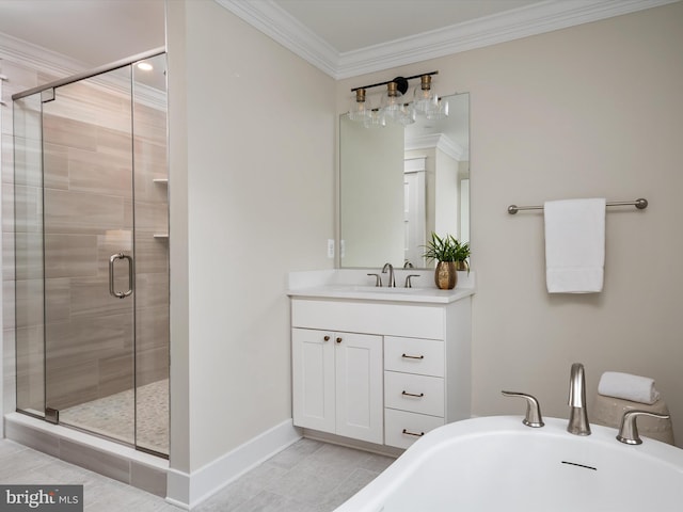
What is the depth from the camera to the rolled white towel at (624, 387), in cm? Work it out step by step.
Edge pixels: (599, 381), (659, 393)
Actual span across the line of sight: about 27.2 cm
Span in pixels = sqrt((659 - 599)^2 + (393 - 381)^2) = 61 px
Focal length: about 440 px
Distance = focal length * actual span / span in pixels = 440 * 27.2 / 61 = 196.2 cm
